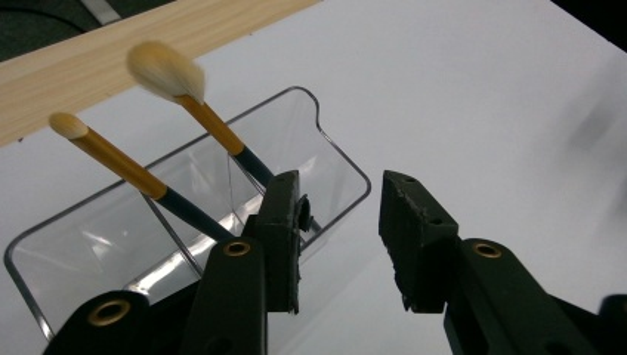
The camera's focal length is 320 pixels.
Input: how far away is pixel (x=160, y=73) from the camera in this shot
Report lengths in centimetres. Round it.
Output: 10 centimetres
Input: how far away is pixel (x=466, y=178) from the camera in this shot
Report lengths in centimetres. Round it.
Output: 28 centimetres
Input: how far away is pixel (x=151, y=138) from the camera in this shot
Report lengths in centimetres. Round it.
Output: 24 centimetres
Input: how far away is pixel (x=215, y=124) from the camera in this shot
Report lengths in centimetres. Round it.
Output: 12 centimetres
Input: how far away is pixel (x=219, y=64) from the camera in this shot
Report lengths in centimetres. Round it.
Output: 28 centimetres
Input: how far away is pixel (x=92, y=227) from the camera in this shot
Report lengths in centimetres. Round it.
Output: 13 centimetres
